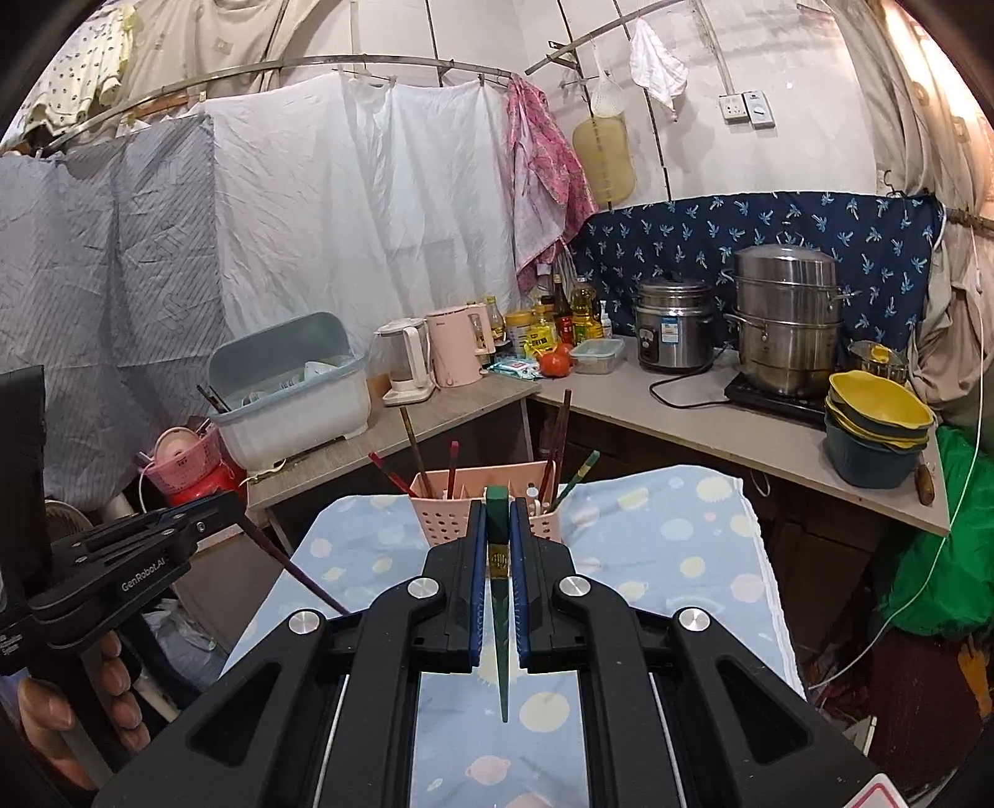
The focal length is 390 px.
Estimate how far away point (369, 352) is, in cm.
116.1
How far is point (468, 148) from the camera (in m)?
1.169
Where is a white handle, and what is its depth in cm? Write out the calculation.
Pixel: (415, 355)
Endpoints: (409, 326), (423, 386)
Size in the image = sqrt((423 - 409)^2 + (386 - 326)^2) = 62 px
Real size ≈ 17.4 cm
Distance from the camera = focal length * real size / size in the image = 390 * 17.4 / 62 = 109.5 cm
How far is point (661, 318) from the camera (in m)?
0.989
